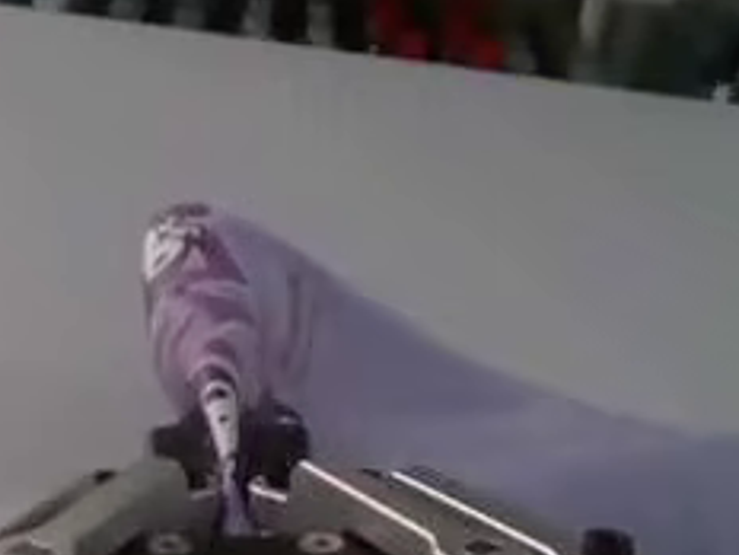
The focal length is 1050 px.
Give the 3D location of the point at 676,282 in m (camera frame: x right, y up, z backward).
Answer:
(0.112, -0.001, -0.427)

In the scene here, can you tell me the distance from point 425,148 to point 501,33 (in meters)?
0.82

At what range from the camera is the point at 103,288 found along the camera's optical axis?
13.55 inches

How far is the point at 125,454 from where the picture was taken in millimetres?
289

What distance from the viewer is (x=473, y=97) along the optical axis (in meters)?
0.53

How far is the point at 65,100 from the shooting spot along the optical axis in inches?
17.51

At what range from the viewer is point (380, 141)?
0.47m

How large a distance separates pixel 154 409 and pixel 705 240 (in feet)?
0.84

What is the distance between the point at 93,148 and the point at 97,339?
0.399 ft

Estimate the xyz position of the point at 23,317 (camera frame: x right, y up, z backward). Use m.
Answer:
(-0.110, -0.013, -0.323)

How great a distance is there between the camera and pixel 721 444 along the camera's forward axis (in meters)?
0.34

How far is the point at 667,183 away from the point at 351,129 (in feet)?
0.46

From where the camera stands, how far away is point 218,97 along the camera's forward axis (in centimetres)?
47.7

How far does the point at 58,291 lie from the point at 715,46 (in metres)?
0.87

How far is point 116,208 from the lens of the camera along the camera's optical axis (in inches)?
15.09

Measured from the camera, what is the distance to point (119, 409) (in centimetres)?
30.1

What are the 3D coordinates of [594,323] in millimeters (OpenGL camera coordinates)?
(75, -15, -392)
